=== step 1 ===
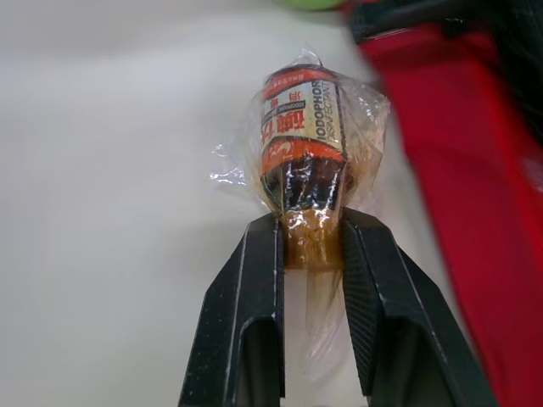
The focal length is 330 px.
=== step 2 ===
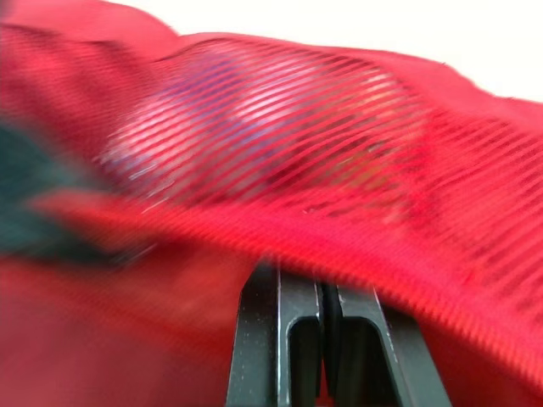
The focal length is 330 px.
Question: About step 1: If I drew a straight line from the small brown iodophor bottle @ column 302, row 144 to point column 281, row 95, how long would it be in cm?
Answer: 2.4

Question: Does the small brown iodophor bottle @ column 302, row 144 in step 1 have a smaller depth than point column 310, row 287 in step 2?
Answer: No

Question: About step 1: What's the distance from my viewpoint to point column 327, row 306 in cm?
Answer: 9.2

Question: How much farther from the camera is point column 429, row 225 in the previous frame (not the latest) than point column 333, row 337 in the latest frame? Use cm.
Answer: 5.8

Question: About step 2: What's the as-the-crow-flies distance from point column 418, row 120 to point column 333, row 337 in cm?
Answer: 7.6

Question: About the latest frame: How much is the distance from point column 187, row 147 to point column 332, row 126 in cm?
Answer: 4.3

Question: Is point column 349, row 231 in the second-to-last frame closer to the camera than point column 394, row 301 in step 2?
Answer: No

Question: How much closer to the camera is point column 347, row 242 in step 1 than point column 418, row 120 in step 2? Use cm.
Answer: 2.1

